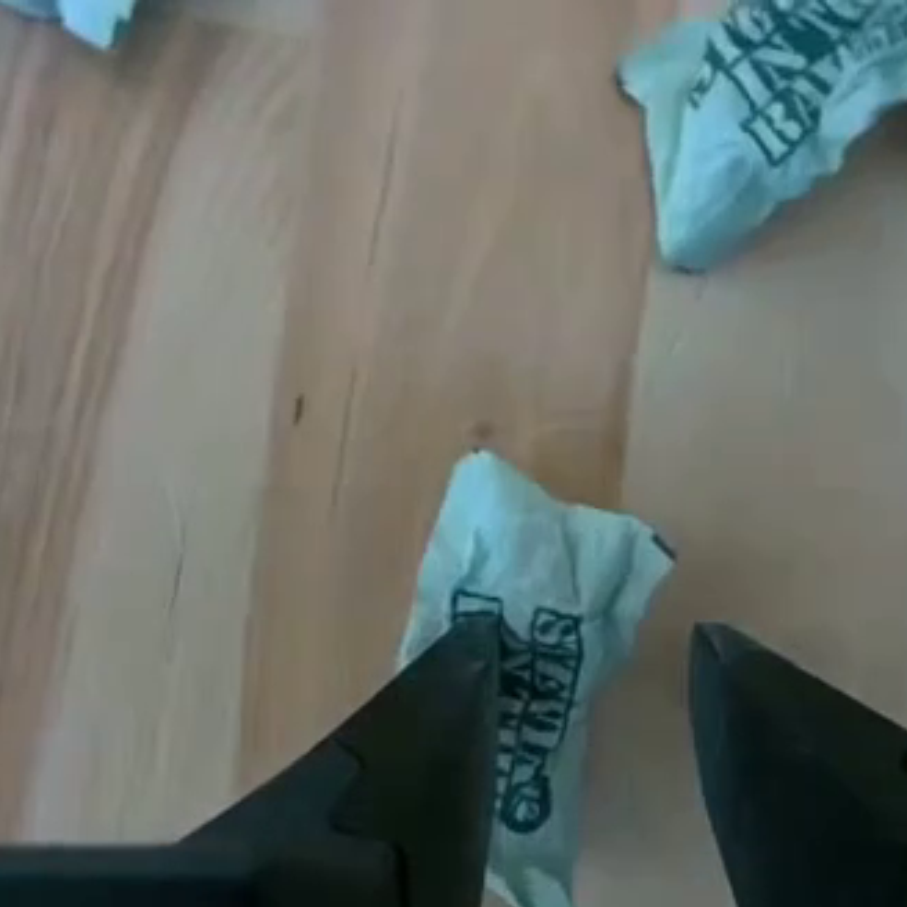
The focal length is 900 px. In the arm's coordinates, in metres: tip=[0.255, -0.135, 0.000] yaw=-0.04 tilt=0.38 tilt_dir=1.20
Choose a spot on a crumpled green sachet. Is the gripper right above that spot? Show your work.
Crumpled green sachet: pixel (529, 665)
Where the gripper would land: (596, 662)
Gap right in the image ≈ -0.010 m
Gap up in the image ≈ 0.002 m
Image right, in the arm's axes = (cos(yaw), sin(yaw)) = (cos(-0.04), sin(-0.04)) = (0.999, -0.040)
Image up, in the arm's axes = (-sin(yaw), cos(yaw)) = (0.040, 0.999)
Move = gap right * image right + gap up * image up = -0.010 * (0.999, -0.040) + 0.002 * (0.040, 0.999) = (-0.010, 0.002) m
Goal = tip + move = (0.255, -0.135) + (-0.010, 0.002) = (0.245, -0.133) m
Distance to move = sqrt((-0.010)^2 + 0.002^2) = 0.010 m
Lined up (within 0.02 m)? 0.010 < 0.02, so yes
